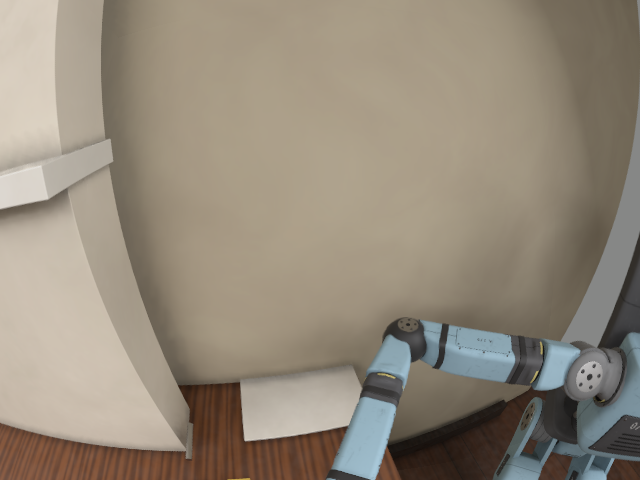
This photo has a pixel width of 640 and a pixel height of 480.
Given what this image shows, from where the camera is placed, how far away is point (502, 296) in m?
0.937

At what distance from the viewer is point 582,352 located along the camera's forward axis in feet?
1.326

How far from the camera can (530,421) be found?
2.240 ft

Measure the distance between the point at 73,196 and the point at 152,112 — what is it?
24.5 centimetres

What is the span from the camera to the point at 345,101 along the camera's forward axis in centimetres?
54.0

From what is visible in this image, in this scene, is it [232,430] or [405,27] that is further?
[232,430]

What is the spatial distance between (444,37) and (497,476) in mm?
1294

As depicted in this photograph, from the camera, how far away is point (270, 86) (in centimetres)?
49.7

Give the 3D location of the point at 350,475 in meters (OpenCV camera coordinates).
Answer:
(0.042, 0.324, 0.321)

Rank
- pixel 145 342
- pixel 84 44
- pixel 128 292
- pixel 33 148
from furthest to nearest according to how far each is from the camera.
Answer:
pixel 145 342
pixel 128 292
pixel 84 44
pixel 33 148

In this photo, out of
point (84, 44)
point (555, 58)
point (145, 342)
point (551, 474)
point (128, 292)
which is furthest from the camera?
point (551, 474)

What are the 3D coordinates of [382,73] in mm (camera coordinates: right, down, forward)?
(125, -334, 528)

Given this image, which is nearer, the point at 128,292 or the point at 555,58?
the point at 128,292

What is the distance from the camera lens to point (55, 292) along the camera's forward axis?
0.332 meters

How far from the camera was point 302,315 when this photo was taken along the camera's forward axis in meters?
0.747

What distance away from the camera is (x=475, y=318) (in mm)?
946

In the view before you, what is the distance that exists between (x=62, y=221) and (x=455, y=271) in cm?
91.0

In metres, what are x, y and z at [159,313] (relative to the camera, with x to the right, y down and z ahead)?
(-0.396, 0.181, 0.650)

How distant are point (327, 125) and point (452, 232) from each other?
43.8 centimetres

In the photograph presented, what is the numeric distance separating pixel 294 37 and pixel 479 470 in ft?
6.580

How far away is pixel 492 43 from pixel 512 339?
685 millimetres

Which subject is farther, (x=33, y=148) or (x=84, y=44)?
(x=84, y=44)

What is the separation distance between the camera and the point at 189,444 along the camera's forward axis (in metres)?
0.530
